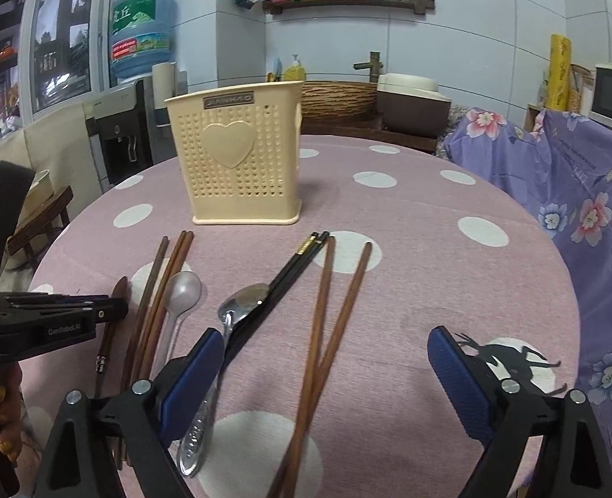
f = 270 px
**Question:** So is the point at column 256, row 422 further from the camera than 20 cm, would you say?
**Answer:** no

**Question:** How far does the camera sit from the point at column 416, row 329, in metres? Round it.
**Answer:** 0.18 m

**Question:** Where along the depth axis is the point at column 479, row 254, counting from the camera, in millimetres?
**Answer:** 252 mm

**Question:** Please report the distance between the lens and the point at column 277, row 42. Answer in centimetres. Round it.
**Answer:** 105 cm

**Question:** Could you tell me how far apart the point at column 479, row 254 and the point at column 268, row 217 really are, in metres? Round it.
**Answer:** 0.24 m

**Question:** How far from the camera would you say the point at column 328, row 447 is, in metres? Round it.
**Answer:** 0.12 m

